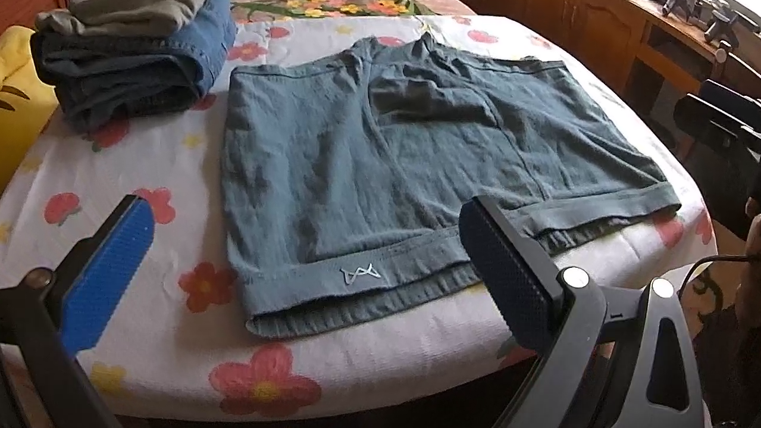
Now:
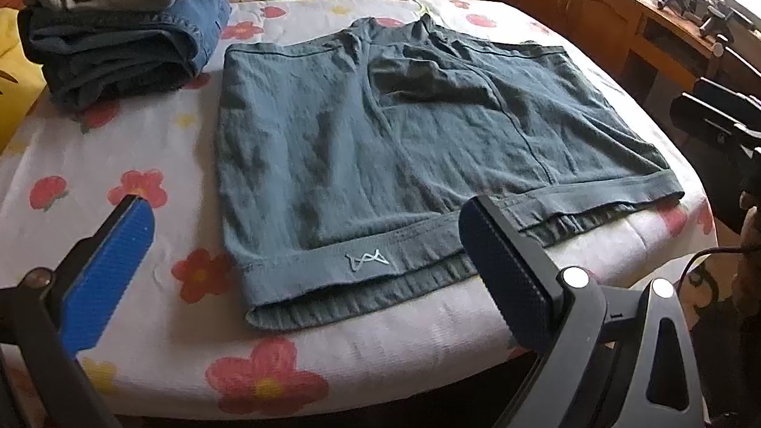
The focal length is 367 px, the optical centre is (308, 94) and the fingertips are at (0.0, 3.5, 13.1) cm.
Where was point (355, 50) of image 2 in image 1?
[356, 70]
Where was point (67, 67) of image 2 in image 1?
[79, 89]
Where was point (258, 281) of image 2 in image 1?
[258, 293]
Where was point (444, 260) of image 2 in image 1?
[435, 274]
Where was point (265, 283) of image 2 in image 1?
[264, 295]
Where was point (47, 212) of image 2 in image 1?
[61, 227]
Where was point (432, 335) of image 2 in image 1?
[421, 344]
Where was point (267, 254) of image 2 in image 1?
[267, 268]
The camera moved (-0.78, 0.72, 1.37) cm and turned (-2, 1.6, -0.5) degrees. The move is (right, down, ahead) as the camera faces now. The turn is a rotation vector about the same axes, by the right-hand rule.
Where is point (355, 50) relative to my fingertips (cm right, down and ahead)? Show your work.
Match in image 1: (356, 70)
Lens distortion: small
Without the rotation = (356, 70) rotated by (2, -1.6, 0.5) degrees = (346, 58)
Parallax in x = 346 − 355 = -9 px, too small to triangulate
Estimated depth ≈ 38.3 cm
Right of the camera = (x − centre x) × depth ÷ focal length = (355 − 308) × 38.3 ÷ 367 = 4.9 cm
Down from the camera = (y − centre y) × depth ÷ focal length = (50 − 94) × 38.3 ÷ 367 = -4.6 cm
Offset = (right, down, depth) − fingertips = (4.9, -4.6, 38.3) − (0.0, 3.5, 13.1) = (4.9, -8.1, 25.2) cm
Would closing now pinch that exact spot? no
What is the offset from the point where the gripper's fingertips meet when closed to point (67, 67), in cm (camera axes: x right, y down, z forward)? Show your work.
Match in image 1: (79, 89)
Lens distortion: too large to triangulate
Estimated depth ≈ 27.6 cm
Right of the camera ≈ -21.5 cm
Down from the camera ≈ -2.4 cm
Offset = (right, down, depth) − fingertips = (-21.5, -2.4, 27.6) − (0.0, 3.5, 13.1) = (-21.5, -5.9, 14.5) cm
Would closing now pinch that exact spot? no
